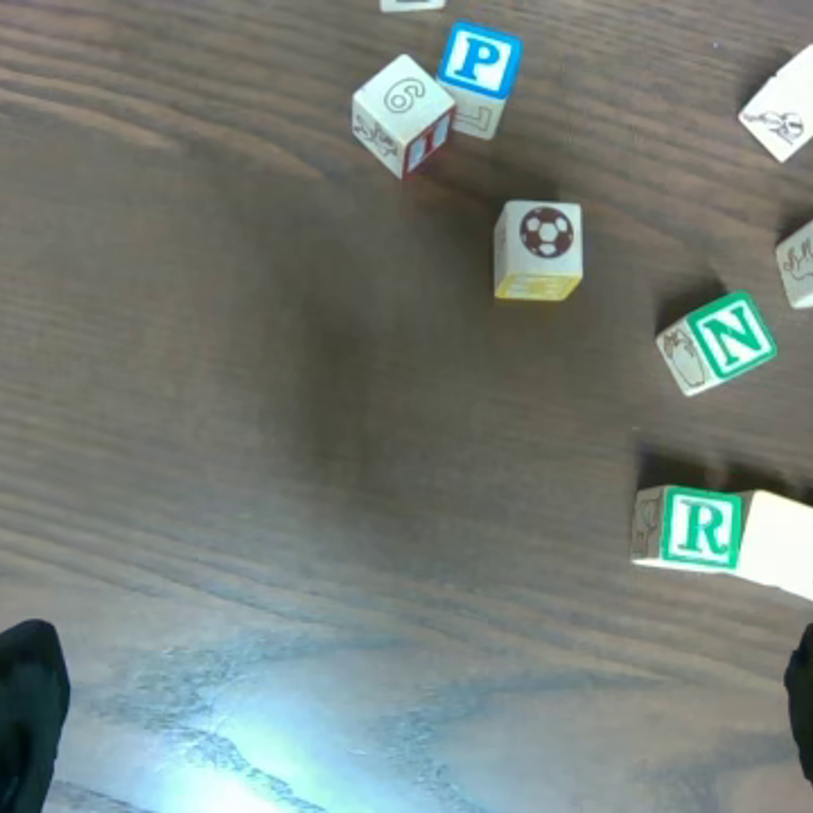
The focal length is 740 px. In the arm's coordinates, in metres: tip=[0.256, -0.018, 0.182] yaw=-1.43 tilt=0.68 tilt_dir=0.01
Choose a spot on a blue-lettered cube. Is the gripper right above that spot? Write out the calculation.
Blue-lettered cube: at (484, 53)
Where the gripper would land: (364, 600)
Gap right in the picture ≈ 0.043 m
Gap up in the picture ≈ 0.216 m
Picture right, in the arm's axes = (cos(yaw), sin(yaw)) = (cos(-1.43), sin(-1.43)) = (0.140, -0.990)
Picture up, in the arm's axes = (-sin(yaw), cos(yaw)) = (0.990, 0.140)
Move = gap right * picture right + gap up * picture up = 0.043 * (0.140, -0.990) + 0.216 * (0.990, 0.140) = (0.220, -0.012) m
Target = tip + move = (0.256, -0.018) + (0.220, -0.012) = (0.476, -0.030) m
Length of the move = sqrt(0.220^2 + (-0.012)^2) = 0.220 m
Lined up (within 0.02 m)? 0.220 >= 0.02, so no
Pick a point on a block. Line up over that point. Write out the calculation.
Block: at (403, 109)
Where the gripper would land: (364, 600)
Gap right in the picture ≈ 0.010 m
Gap up in the picture ≈ 0.189 m
Picture right, in the arm's axes = (cos(yaw), sin(yaw)) = (cos(-1.43), sin(-1.43)) = (0.140, -0.990)
Picture up, in the arm's axes = (-sin(yaw), cos(yaw)) = (0.990, 0.140)
Move = gap right * picture right + gap up * picture up = 0.010 * (0.140, -0.990) + 0.189 * (0.990, 0.140) = (0.189, 0.017) m
Target = tip + move = (0.256, -0.018) + (0.189, 0.017) = (0.445, -0.001) m
Length of the move = sqrt(0.189^2 + 0.017^2) = 0.190 m
Lined up before the move (within 0.02 m)? 0.190 >= 0.02, so no
